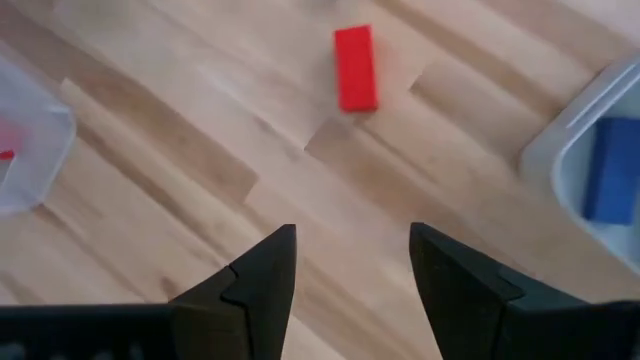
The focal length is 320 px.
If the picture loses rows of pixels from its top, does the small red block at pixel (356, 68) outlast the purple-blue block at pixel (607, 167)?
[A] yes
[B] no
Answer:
B
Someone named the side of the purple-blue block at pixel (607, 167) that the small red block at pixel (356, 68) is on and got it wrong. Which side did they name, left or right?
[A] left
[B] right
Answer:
B
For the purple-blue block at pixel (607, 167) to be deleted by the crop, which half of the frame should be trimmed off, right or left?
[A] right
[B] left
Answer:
A
